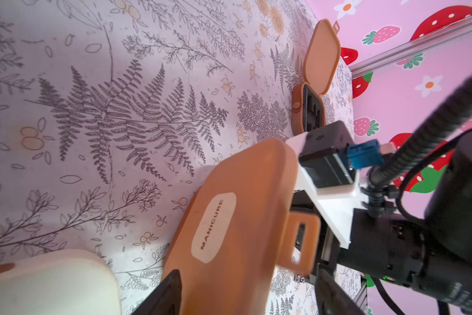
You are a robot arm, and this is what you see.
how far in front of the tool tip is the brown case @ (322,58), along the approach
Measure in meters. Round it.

0.38

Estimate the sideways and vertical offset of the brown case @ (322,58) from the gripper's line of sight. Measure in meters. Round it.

0.15 right; 0.11 up

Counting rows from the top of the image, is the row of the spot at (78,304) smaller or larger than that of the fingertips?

larger

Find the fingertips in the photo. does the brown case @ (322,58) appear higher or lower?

higher

